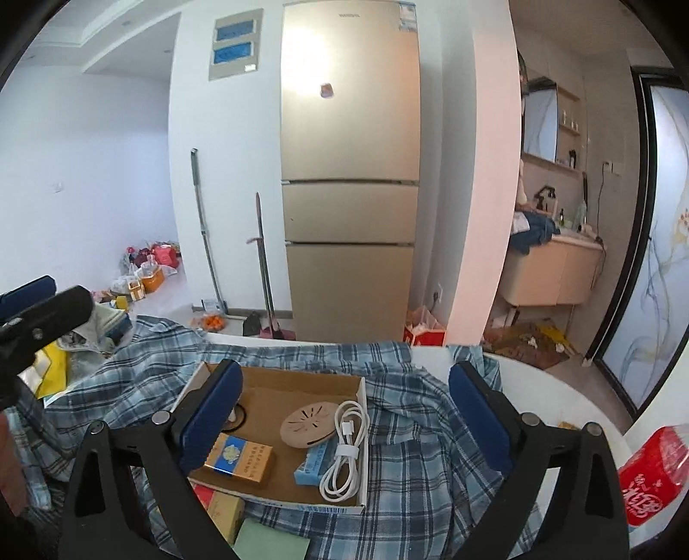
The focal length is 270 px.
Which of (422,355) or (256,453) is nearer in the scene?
(256,453)

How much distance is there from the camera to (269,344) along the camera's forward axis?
18.37 inches

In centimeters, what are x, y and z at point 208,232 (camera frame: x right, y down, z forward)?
(-88.6, -36.4, 155.5)

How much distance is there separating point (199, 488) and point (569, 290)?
1.80 m

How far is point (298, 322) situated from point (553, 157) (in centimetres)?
190.8

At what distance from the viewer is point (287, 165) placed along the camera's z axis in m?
0.90

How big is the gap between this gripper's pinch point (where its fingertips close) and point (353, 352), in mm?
330

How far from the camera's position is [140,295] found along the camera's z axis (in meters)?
1.99

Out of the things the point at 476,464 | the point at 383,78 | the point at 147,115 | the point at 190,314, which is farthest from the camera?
the point at 147,115

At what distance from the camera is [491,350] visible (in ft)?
4.91

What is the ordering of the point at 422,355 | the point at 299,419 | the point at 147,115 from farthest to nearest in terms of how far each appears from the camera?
the point at 147,115 → the point at 422,355 → the point at 299,419

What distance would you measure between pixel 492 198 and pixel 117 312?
4.503ft

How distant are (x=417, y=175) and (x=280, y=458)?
0.96 metres

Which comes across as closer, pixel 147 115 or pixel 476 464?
pixel 476 464

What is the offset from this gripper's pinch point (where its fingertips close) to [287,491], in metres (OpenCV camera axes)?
(-0.062, 0.186, 0.093)

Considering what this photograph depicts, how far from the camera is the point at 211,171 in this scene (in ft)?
4.50

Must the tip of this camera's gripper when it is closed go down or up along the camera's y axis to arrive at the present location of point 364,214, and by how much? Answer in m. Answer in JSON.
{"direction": "up", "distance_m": 0.315}

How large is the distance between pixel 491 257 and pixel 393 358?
0.95m

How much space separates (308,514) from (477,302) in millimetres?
1266

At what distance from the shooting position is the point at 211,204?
4.825 ft

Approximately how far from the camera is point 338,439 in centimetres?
26.7

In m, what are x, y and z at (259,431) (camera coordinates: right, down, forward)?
(-0.109, 0.187, 0.295)

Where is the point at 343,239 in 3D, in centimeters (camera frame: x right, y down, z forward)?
(0.0, -19.1, 103.2)

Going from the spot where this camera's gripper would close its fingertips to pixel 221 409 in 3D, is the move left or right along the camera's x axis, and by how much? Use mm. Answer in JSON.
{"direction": "left", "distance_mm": 47}

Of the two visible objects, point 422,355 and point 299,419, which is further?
point 422,355

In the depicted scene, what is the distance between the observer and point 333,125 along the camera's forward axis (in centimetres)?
82.9

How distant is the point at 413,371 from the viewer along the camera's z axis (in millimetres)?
390
